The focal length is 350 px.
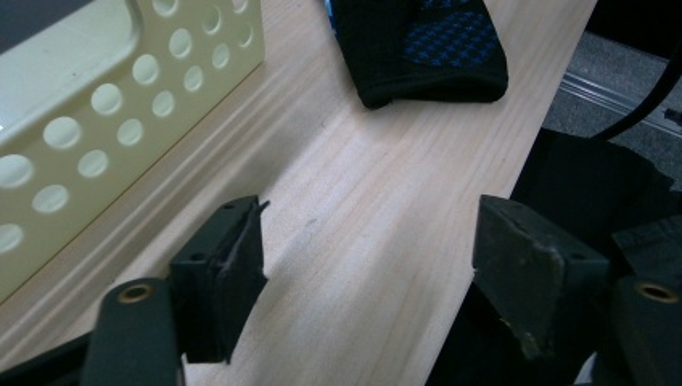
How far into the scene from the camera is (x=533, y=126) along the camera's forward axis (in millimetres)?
160

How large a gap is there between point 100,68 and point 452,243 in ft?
0.41

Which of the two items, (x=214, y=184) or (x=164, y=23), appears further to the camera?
(x=214, y=184)

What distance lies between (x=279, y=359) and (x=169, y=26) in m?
0.11

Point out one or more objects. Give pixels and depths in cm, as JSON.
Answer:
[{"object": "glove", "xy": [419, 49], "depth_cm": 15.9}]

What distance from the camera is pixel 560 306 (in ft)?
0.22

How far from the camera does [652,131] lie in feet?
3.25

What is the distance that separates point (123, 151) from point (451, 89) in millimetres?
138

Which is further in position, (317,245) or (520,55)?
(520,55)

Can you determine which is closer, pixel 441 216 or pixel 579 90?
pixel 441 216

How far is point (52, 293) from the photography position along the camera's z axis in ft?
0.36

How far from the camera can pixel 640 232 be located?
0.22 meters

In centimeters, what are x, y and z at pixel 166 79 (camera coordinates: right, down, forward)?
(-5.9, -3.9, 11.8)

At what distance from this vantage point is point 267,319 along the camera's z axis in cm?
11.2

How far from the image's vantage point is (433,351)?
0.361ft

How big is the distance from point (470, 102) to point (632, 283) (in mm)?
118

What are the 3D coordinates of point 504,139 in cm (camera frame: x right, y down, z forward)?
(7.3, -2.4, 15.5)

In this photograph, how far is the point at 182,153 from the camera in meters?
0.14
